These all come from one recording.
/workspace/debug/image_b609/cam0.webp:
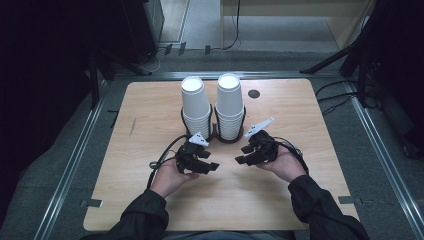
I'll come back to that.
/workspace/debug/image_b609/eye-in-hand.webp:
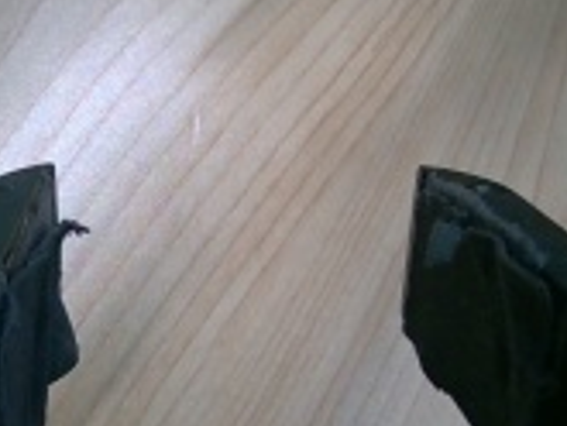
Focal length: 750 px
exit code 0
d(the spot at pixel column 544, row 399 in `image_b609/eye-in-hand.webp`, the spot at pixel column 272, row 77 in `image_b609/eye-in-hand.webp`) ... 11.5 centimetres
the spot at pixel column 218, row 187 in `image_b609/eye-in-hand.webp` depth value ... 16.2 centimetres
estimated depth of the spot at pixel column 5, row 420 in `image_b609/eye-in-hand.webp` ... 7.2 centimetres
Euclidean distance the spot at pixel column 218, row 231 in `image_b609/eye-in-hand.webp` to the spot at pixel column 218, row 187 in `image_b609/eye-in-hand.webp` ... 1.0 centimetres
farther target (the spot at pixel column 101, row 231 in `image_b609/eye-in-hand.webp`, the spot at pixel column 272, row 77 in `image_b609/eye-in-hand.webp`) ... The spot at pixel column 272, row 77 in `image_b609/eye-in-hand.webp`
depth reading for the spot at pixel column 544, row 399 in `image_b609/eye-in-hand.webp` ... 7.7 centimetres
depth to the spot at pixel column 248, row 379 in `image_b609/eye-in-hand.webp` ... 15.0 centimetres
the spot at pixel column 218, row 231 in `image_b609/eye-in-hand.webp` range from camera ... 15.9 centimetres
